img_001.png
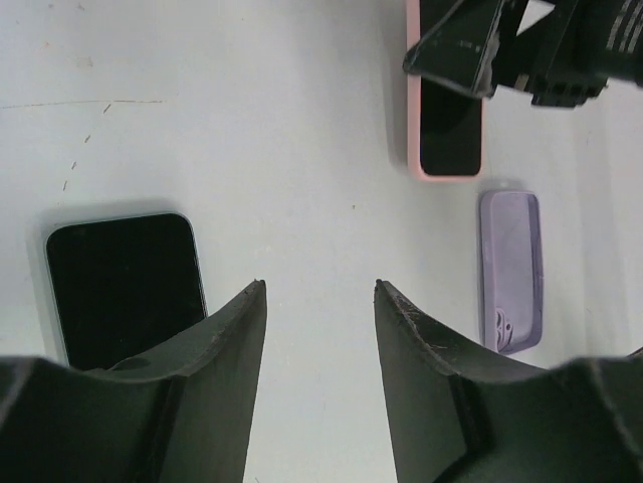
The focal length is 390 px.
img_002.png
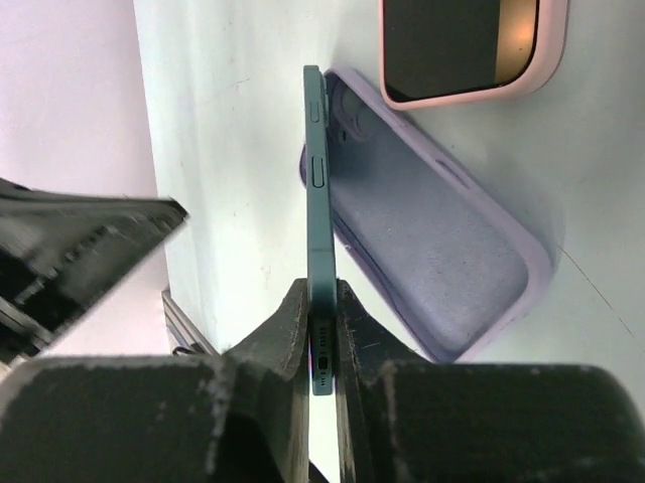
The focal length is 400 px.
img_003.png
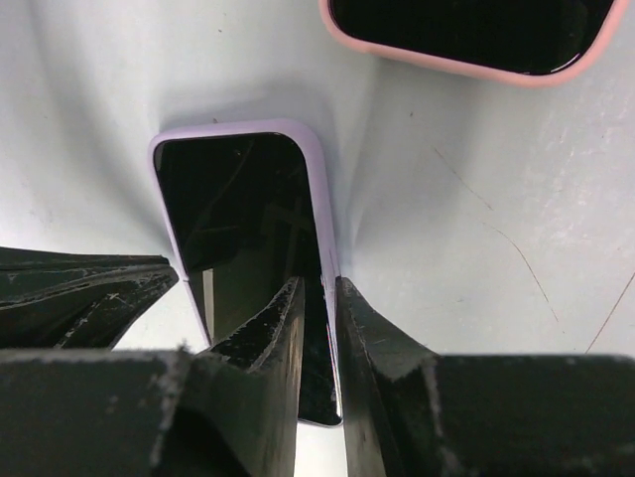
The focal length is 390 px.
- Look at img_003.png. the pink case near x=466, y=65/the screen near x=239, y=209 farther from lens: the screen
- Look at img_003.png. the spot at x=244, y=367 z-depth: 67 mm
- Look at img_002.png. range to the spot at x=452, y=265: 175 mm
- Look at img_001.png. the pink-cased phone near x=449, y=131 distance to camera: 291 mm
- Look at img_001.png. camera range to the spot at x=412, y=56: 264 mm
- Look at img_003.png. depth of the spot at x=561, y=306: 137 mm
